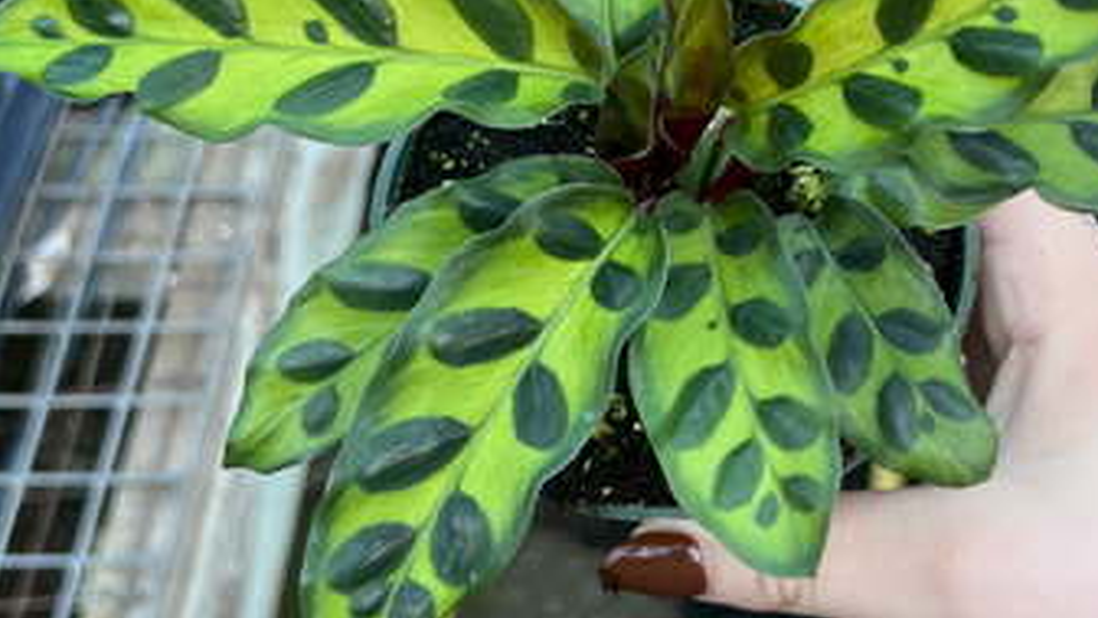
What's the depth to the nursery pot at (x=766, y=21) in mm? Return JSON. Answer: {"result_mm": 399}
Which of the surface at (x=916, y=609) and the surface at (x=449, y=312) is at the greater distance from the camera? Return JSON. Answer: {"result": "surface at (x=916, y=609)"}
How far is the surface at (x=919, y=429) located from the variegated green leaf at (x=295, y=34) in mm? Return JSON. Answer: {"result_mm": 120}
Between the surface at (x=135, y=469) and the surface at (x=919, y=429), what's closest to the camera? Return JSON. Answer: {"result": "surface at (x=919, y=429)"}
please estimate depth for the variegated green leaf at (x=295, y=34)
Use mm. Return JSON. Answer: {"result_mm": 320}
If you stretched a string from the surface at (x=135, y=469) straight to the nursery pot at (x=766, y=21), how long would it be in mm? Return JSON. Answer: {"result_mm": 173}
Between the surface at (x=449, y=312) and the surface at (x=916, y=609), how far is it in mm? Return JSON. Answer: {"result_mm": 130}
